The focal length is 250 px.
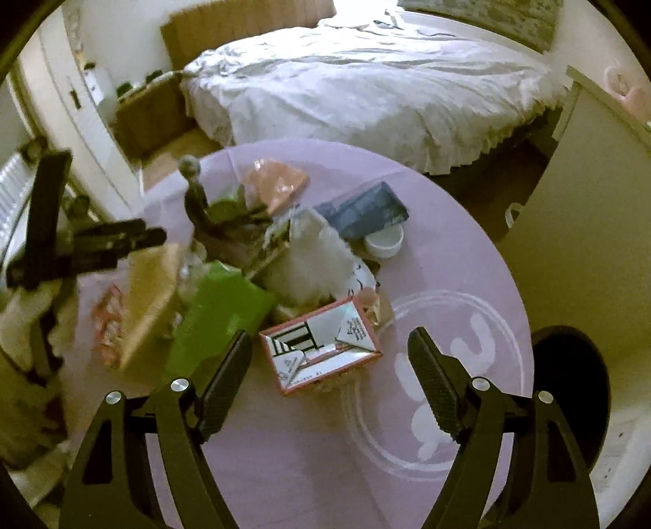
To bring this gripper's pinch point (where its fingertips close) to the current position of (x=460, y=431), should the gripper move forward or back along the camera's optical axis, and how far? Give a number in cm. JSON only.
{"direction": "back", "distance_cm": 7.2}

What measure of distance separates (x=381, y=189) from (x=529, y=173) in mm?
1499

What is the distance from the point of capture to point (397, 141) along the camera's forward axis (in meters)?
0.473

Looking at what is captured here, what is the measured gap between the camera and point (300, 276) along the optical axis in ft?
0.577

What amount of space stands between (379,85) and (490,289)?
60.8 centimetres

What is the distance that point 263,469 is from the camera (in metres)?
0.144

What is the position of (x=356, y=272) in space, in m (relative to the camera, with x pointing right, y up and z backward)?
(0.022, -0.001, -0.191)

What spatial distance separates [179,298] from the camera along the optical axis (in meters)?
0.178

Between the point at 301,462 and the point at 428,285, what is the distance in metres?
0.180

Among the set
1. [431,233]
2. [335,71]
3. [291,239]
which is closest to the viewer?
[291,239]

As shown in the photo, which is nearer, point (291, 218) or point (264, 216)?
point (291, 218)

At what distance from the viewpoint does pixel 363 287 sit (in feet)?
0.625

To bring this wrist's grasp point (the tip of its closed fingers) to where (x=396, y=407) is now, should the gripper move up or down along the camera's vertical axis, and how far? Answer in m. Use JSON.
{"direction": "down", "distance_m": 0.067}

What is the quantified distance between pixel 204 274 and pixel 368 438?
0.181 m

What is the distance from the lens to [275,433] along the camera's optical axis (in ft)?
0.523

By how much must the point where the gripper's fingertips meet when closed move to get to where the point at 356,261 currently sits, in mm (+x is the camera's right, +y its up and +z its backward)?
(22, 43, -66)

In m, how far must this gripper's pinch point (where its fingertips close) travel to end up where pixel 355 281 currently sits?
0.069

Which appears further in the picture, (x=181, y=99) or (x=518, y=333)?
(x=181, y=99)

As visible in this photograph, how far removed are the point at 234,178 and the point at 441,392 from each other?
1.033 ft

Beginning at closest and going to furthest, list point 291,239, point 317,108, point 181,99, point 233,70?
point 291,239 < point 317,108 < point 233,70 < point 181,99

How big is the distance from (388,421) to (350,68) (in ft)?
3.165

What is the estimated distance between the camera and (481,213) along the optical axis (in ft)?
2.978

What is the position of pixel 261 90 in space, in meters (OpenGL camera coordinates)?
(-0.190, 0.515, -0.563)

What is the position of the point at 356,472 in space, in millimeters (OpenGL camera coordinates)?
(22, -150, -141)

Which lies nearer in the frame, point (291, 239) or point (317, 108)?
point (291, 239)

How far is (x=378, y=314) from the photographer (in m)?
0.194

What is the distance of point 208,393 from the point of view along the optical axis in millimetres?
70
